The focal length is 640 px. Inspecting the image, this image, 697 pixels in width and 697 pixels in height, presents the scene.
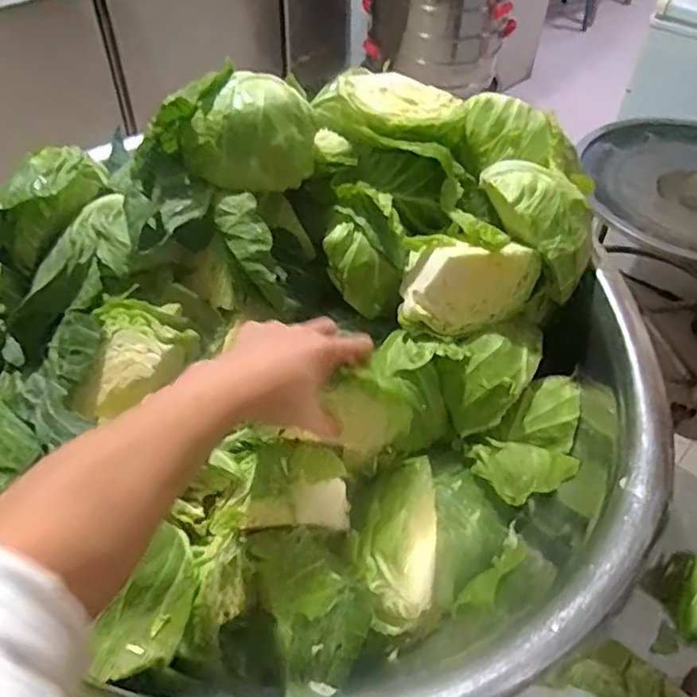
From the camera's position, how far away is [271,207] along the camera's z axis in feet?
2.124

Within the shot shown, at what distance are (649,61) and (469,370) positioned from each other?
1.634 m

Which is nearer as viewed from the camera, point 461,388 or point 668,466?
point 668,466

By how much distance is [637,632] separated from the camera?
614mm

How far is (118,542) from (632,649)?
1.690 ft

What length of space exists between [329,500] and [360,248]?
9.78 inches

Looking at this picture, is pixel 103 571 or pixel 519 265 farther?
pixel 519 265

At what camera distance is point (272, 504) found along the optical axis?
0.520m

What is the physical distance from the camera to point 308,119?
59.9 cm

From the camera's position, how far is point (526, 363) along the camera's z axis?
2.046ft

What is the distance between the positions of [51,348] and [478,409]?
1.301ft

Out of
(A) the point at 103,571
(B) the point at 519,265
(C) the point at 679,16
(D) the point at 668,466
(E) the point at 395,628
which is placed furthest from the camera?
(C) the point at 679,16

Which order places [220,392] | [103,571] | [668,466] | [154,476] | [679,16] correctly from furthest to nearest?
[679,16]
[668,466]
[220,392]
[154,476]
[103,571]

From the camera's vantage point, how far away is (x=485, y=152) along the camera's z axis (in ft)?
2.245

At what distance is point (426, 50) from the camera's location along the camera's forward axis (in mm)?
2567

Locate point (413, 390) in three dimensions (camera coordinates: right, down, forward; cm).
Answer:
(6.2, 4.0, 60.5)

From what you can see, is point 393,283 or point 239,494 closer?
point 239,494

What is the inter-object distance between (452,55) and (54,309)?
2.478 m

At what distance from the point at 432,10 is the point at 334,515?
2478 millimetres

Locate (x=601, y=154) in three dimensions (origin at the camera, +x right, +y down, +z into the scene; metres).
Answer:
(0.667, -0.510, 1.674)

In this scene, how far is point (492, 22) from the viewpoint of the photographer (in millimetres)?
2575

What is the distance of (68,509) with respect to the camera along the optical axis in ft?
1.032

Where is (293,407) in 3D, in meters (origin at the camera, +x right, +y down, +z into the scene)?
(-0.041, 0.044, 0.473)
